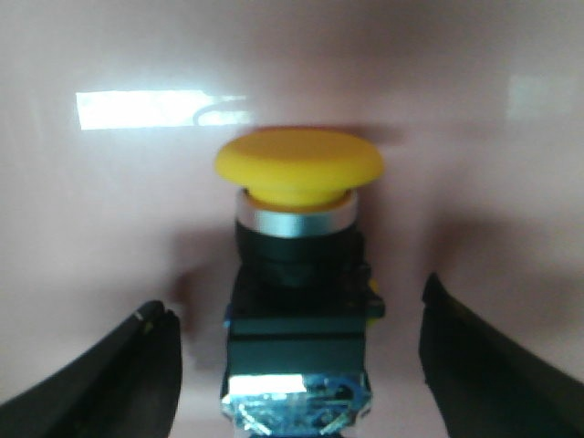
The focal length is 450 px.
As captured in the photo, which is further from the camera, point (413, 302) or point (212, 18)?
point (413, 302)

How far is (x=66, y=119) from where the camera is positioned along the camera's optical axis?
119 millimetres

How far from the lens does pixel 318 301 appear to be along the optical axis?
101mm

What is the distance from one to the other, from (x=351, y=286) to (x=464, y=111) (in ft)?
0.188

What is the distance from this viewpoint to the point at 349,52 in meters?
0.117

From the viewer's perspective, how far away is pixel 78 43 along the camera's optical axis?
11.4 centimetres

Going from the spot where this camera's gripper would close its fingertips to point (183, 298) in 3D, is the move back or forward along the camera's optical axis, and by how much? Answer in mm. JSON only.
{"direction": "forward", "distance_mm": 18}

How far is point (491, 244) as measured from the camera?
0.133 meters

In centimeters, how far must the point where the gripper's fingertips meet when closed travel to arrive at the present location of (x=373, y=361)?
4.0

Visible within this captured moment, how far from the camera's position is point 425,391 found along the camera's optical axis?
0.482ft

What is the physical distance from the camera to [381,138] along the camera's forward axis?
12.3 centimetres

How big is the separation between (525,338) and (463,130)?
2.78 inches

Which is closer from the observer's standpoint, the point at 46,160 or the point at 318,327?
the point at 318,327

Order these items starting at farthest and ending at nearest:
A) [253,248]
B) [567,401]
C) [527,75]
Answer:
[527,75] → [253,248] → [567,401]

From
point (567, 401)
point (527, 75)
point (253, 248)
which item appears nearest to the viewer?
point (567, 401)

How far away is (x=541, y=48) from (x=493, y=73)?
14 mm

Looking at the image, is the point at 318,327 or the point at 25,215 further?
the point at 25,215

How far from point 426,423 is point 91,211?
12.6 cm

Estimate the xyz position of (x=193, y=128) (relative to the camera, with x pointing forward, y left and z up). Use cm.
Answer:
(12.1, 2.6, 2.1)

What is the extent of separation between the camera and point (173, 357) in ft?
0.365

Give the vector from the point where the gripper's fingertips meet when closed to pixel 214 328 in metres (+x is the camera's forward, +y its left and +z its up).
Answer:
(0.021, 0.026, -0.005)

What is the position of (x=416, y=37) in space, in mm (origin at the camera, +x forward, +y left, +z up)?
(116, -33, 44)

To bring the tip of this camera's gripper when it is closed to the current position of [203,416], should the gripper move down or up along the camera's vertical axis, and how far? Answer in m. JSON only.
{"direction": "down", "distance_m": 0.036}

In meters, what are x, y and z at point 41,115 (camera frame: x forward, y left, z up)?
(0.119, 0.065, 0.024)

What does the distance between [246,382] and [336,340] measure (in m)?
0.022

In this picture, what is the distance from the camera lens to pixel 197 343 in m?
0.139

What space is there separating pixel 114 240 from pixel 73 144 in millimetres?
28
